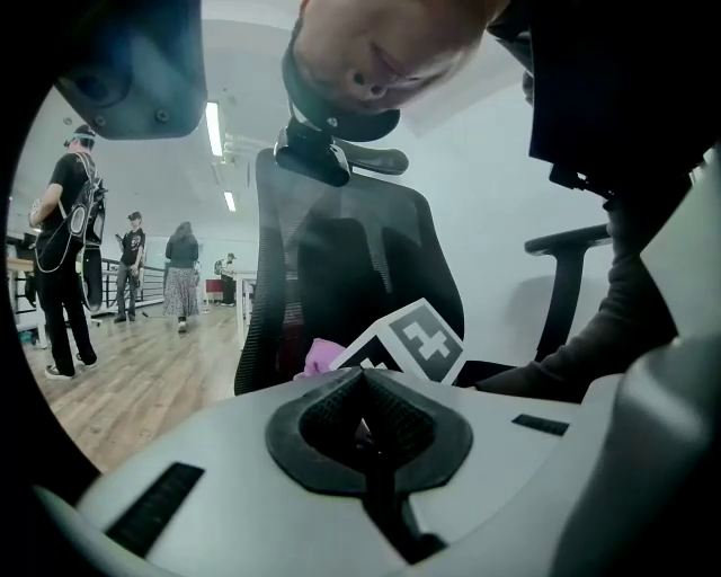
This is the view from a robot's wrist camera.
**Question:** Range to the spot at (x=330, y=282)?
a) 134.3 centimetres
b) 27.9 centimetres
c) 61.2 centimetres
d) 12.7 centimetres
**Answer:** b

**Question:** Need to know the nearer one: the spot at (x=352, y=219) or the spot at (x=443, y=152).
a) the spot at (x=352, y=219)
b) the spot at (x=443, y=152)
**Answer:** a

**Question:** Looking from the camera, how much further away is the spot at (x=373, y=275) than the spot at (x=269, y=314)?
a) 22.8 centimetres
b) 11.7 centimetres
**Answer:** b

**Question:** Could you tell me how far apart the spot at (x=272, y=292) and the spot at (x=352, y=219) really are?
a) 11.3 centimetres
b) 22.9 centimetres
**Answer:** b

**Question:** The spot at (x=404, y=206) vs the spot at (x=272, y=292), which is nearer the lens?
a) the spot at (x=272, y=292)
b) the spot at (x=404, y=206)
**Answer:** a

